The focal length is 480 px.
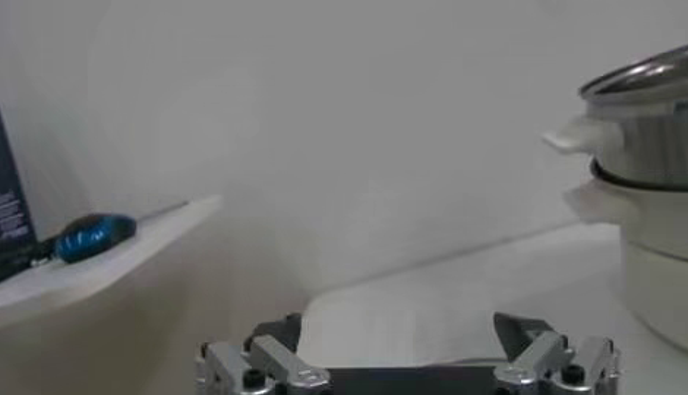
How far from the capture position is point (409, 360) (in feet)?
1.634

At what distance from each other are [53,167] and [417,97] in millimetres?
590

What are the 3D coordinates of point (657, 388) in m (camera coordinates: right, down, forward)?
(0.235, 0.143, 0.339)

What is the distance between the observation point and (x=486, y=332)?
497mm

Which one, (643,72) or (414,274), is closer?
(643,72)

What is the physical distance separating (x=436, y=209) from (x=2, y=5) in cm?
72.0

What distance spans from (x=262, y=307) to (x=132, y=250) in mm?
375

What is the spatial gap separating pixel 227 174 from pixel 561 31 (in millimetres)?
530

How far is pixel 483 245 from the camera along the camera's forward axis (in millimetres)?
730

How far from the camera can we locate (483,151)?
2.299 ft

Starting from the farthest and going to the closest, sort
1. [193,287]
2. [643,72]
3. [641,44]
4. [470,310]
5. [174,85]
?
[193,287]
[174,85]
[641,44]
[470,310]
[643,72]

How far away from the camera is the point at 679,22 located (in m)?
0.623

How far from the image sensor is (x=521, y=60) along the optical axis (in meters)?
0.665

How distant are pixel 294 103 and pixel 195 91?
0.153 m

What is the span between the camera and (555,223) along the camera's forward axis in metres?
0.707

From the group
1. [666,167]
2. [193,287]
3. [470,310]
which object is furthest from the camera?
[193,287]

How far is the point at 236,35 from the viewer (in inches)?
28.10

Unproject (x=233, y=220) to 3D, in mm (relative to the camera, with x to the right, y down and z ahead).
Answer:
(-174, 37, 776)

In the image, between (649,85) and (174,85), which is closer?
(649,85)

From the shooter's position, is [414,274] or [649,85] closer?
[649,85]

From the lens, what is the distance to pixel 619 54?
64.3 centimetres

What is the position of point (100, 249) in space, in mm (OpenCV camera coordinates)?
(-239, 52, 486)

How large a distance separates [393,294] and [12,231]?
1.819 ft
